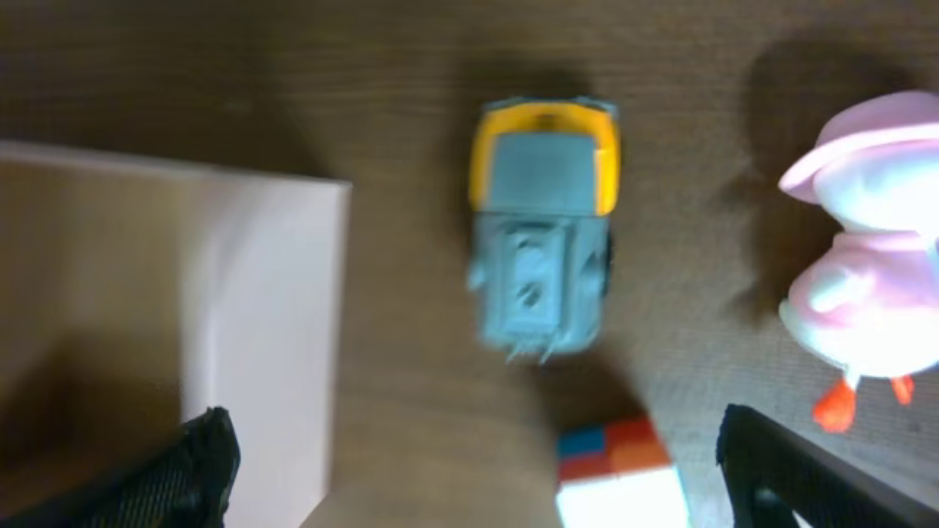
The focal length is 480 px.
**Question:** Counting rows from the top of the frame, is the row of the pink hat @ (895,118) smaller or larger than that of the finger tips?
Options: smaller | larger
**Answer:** smaller

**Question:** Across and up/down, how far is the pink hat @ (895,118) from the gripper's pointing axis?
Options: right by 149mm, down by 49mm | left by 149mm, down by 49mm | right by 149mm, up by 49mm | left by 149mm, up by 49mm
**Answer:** right by 149mm, up by 49mm

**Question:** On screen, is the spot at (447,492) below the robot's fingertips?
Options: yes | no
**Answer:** yes

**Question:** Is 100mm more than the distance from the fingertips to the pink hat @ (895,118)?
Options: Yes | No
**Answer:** No

